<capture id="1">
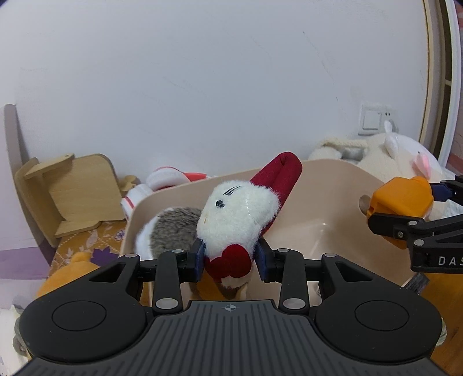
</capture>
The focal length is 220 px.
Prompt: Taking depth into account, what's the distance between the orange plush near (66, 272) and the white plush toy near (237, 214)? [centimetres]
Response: 17.9

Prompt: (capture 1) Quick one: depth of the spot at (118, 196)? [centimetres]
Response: 35.0

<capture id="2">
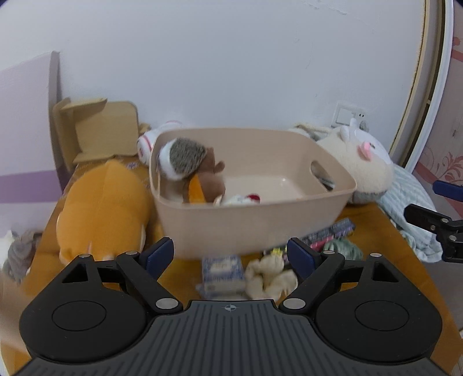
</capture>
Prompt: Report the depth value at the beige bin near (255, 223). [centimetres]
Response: 26.2

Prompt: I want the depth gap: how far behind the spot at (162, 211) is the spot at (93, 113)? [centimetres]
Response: 18.9

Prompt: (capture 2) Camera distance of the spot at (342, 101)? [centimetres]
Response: 60.9

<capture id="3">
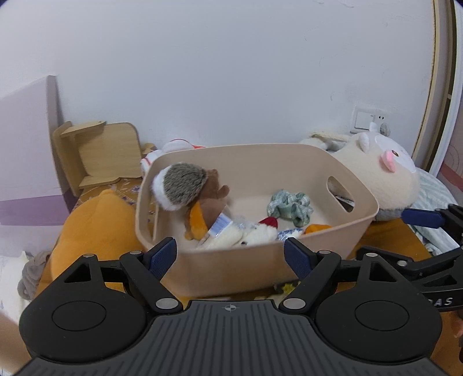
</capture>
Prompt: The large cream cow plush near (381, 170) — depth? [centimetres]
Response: 32.2

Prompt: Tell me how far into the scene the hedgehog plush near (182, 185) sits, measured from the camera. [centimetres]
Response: 29.0

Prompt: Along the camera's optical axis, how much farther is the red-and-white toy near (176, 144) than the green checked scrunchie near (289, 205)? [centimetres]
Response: 11.4

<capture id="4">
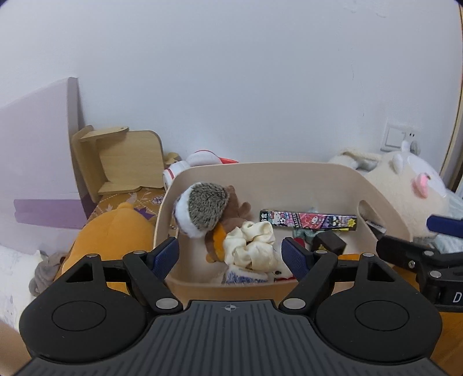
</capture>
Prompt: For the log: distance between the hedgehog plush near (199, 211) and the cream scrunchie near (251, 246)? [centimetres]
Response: 7.5

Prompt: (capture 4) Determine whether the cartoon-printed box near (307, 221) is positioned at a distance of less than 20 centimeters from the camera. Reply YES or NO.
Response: NO

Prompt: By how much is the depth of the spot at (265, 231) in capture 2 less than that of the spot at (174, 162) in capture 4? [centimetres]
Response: 18.6

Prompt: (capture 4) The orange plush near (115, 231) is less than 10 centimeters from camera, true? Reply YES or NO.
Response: NO

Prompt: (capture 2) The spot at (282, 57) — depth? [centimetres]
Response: 49.2

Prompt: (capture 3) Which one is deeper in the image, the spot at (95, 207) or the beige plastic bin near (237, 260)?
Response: spot at (95, 207)

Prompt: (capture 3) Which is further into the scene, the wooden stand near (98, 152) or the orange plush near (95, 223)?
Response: wooden stand

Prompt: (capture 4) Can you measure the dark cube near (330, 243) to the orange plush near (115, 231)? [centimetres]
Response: 28.7

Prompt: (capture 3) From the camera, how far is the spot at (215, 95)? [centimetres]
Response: 47.7

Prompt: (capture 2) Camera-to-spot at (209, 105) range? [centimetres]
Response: 53.7

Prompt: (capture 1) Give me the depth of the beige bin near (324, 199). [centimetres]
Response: 32.6

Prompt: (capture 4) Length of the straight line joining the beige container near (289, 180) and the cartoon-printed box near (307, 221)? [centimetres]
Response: 7.7

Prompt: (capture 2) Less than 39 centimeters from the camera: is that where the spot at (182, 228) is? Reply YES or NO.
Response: YES

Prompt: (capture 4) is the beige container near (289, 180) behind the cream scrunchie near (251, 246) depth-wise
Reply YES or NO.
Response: YES

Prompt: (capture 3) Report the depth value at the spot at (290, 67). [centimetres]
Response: 46.0

